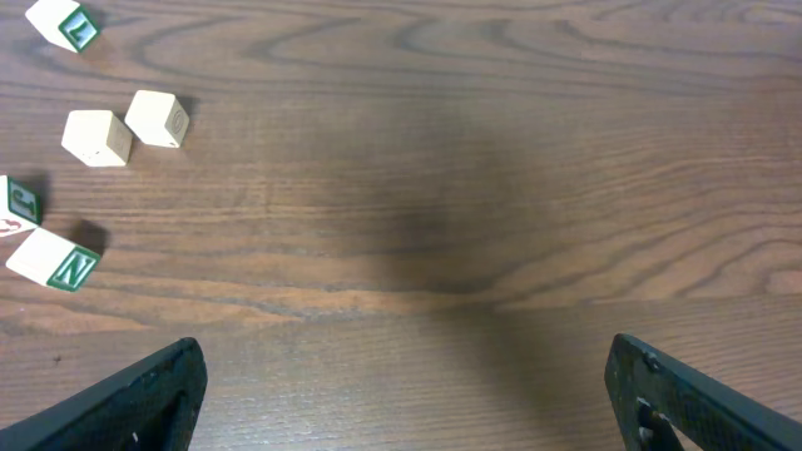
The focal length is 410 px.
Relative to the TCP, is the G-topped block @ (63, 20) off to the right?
No.
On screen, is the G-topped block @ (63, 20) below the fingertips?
No.
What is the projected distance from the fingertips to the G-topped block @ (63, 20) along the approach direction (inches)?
12
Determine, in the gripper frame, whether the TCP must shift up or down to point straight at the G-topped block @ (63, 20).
up
